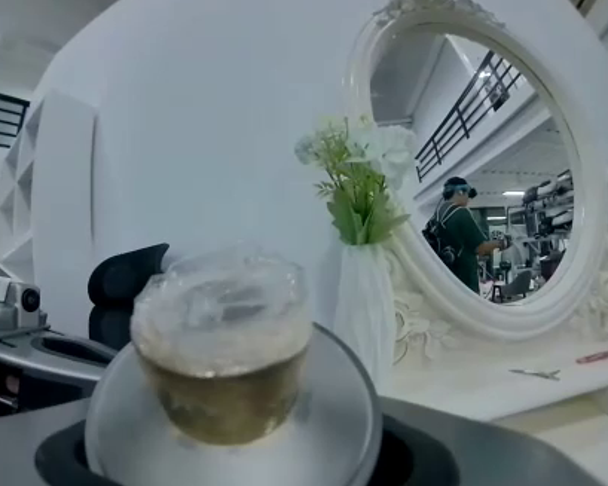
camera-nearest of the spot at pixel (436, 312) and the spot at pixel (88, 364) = the spot at pixel (88, 364)
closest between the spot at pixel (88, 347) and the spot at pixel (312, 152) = the spot at pixel (88, 347)
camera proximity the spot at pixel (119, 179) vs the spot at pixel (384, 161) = the spot at pixel (384, 161)
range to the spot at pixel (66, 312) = 46.6 cm
